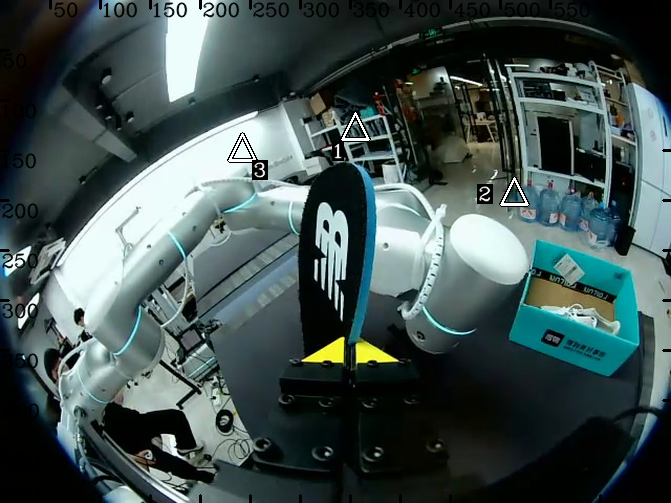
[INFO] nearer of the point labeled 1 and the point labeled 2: The point labeled 2
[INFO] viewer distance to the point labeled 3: 3.88m
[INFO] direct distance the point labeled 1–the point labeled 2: 2.80m
